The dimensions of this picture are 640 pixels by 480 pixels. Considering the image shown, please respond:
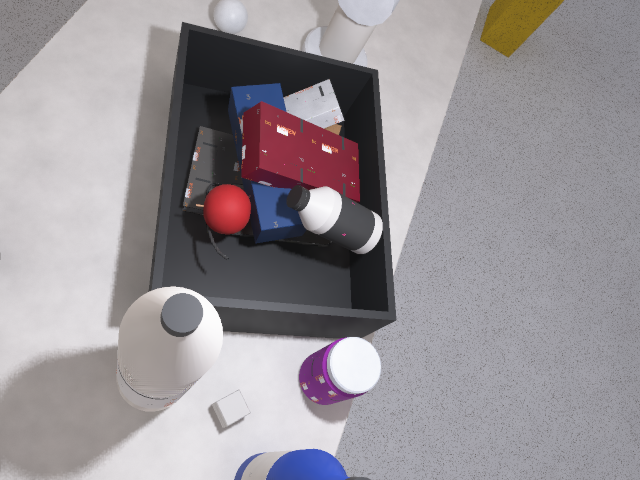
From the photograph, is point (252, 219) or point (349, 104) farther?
point (349, 104)

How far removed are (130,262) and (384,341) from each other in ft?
3.211

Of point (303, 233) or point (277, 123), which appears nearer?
point (277, 123)

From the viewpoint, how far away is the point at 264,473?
0.531m

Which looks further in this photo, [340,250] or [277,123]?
[340,250]

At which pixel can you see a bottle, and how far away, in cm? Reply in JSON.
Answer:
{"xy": [166, 346], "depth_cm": 40.9}

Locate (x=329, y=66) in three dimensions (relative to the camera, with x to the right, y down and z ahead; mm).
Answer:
(14, -264, 800)

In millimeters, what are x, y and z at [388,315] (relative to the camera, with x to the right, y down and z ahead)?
(87, 96, 667)

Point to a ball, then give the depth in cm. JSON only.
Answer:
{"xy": [230, 16], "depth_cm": 85.6}

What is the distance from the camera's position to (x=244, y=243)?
0.764 m

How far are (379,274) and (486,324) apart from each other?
3.593 feet

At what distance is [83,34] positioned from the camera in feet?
2.639

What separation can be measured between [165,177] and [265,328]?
0.233 m

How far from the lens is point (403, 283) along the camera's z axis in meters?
1.630

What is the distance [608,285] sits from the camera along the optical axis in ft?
6.340

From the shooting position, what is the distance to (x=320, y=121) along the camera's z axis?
0.760 m

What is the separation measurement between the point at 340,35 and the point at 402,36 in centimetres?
24.9

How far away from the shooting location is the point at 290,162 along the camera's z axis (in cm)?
66.9

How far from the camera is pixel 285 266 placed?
30.41 inches
